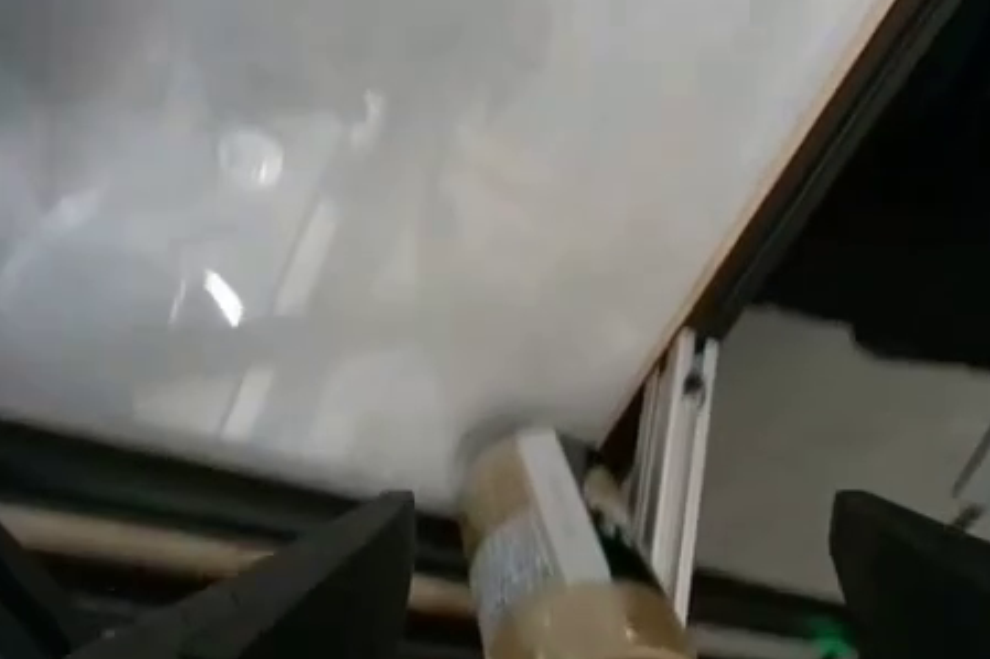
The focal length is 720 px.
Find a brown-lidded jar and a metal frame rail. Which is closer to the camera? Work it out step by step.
Brown-lidded jar: pixel (561, 609), depth ≈ 19.2 cm
Metal frame rail: pixel (671, 463), depth ≈ 25.6 cm
Compare the depths: 19.2 < 25.6
Closer: brown-lidded jar
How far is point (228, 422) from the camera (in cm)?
24.1
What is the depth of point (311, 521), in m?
0.258
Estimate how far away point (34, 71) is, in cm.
17.2
